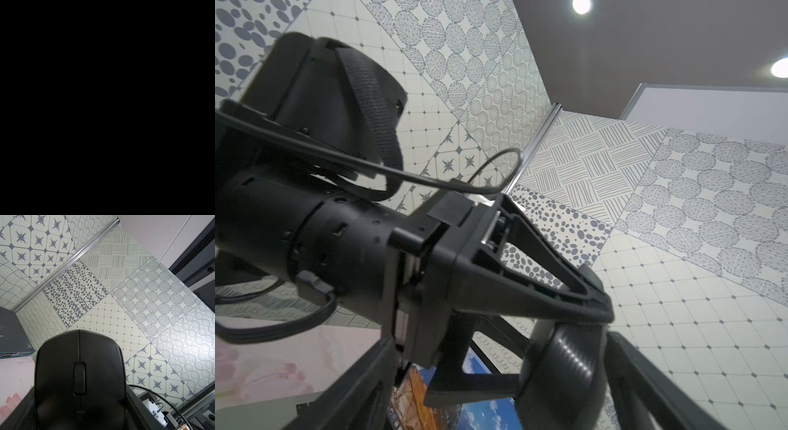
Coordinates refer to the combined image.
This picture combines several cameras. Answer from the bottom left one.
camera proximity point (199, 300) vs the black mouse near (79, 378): black mouse near (79, 378)
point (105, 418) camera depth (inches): 2.9
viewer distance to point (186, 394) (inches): 28.4
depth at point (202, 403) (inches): 27.3
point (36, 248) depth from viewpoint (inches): 21.0
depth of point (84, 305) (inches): 29.8
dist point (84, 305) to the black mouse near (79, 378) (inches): 28.0
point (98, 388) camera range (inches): 2.9
